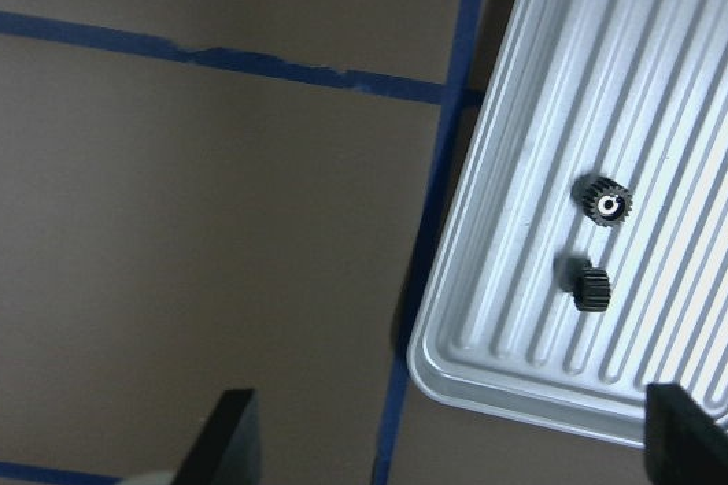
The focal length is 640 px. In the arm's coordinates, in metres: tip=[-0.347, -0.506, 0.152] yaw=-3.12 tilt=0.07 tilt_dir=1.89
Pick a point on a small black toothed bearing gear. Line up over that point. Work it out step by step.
Small black toothed bearing gear: pixel (606, 199)
Spot straight below the gripper: (417, 231)
Error right in the image ≈ 0.089 m
Error up in the image ≈ 0.016 m
Image right, in the arm's axes = (cos(yaw), sin(yaw)) = (cos(-3.12), sin(-3.12)) = (-1.000, -0.022)
Image up, in the arm's axes = (-sin(yaw), cos(yaw)) = (0.022, -1.000)
Move = error right · image right + error up · image up = 0.089 · (-1.000, -0.022) + 0.016 · (0.022, -1.000) = (-0.089, -0.018) m
Goal = tip + move = (-0.347, -0.506) + (-0.089, -0.018) = (-0.436, -0.524) m
Distance to move = √((-0.089)² + (-0.018)²) = 0.091 m
Lined up to begin with (within 0.02 m)? 0.091 ≥ 0.02, so no
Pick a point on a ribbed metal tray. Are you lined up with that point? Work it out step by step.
Ribbed metal tray: pixel (666, 60)
Spot straight below the gripper: (417, 231)
Error right in the image ≈ 0.118 m
Error up in the image ≈ 0.080 m
Image right, in the arm's axes = (cos(yaw), sin(yaw)) = (cos(-3.12), sin(-3.12)) = (-1.000, -0.022)
Image up, in the arm's axes = (-sin(yaw), cos(yaw)) = (0.022, -1.000)
Move = error right · image right + error up · image up = 0.118 · (-1.000, -0.022) + 0.080 · (0.022, -1.000) = (-0.116, -0.083) m
Goal = tip + move = (-0.347, -0.506) + (-0.116, -0.083) = (-0.463, -0.589) m
Distance to move = √((-0.116)² + (-0.083)²) = 0.143 m
Lined up (within 0.02 m)? 0.143 ≥ 0.02, so no
